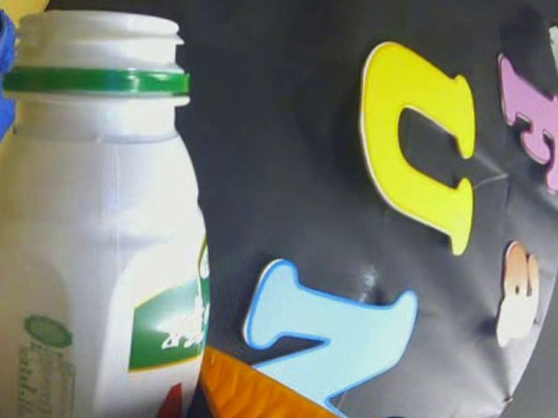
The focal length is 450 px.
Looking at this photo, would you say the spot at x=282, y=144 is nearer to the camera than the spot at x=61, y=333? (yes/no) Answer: No
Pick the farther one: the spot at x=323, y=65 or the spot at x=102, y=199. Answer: The spot at x=323, y=65
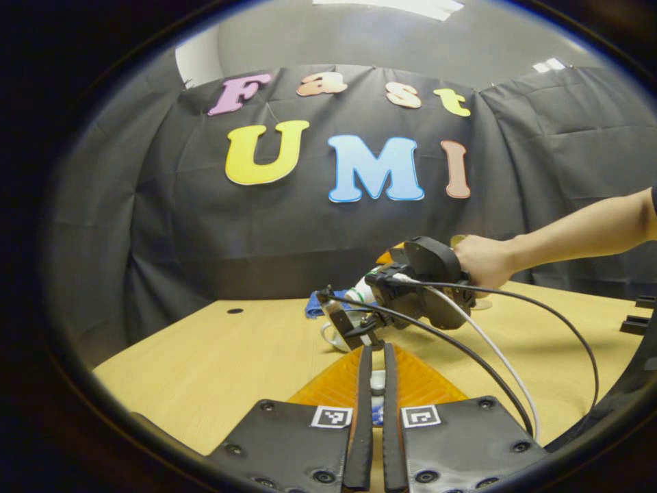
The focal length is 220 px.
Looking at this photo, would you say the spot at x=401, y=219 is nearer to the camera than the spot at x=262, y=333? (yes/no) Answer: No
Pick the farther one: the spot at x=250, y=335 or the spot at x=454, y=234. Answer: The spot at x=454, y=234
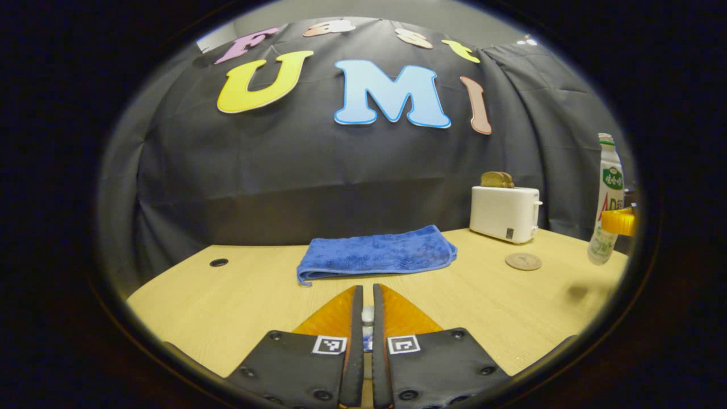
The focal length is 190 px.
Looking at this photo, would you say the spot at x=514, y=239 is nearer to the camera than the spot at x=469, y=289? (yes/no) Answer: No
